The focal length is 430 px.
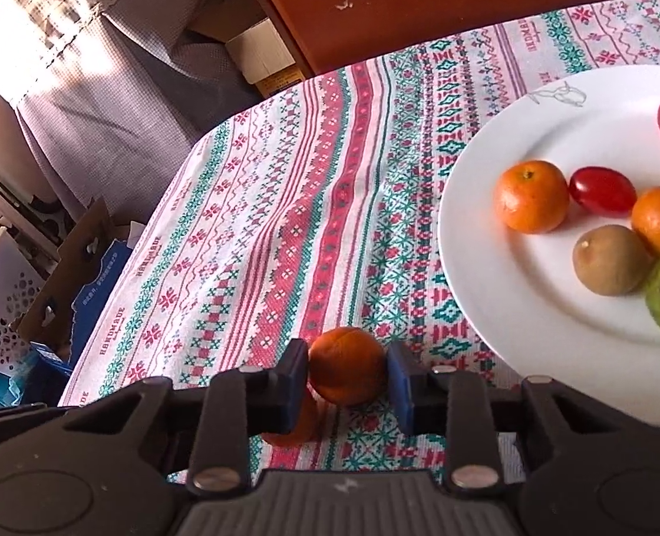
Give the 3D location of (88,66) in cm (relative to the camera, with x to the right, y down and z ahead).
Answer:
(-31.8, -25.7, 46.5)

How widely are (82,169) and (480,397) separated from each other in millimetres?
645

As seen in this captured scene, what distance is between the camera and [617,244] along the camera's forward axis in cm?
12.8

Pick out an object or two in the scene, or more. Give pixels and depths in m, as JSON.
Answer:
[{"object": "patterned tablecloth", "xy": [257, 228], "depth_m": 0.284}]

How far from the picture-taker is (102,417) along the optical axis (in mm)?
75

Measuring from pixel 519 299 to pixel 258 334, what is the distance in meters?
0.13

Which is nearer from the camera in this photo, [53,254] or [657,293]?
[657,293]

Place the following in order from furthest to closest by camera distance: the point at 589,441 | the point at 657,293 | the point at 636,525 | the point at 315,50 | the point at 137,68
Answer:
the point at 137,68, the point at 315,50, the point at 657,293, the point at 589,441, the point at 636,525

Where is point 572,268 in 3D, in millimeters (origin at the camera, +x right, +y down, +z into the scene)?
(96, 1, 155)

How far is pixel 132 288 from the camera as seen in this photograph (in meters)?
0.31

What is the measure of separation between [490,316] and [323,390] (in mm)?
66

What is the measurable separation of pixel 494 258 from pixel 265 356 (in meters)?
0.12

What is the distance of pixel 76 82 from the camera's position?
47.5 cm

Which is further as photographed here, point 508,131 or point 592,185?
point 508,131

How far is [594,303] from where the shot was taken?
14.2cm

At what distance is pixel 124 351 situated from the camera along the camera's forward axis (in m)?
0.27

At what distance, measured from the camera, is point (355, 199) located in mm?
257

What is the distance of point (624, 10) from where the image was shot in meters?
0.23
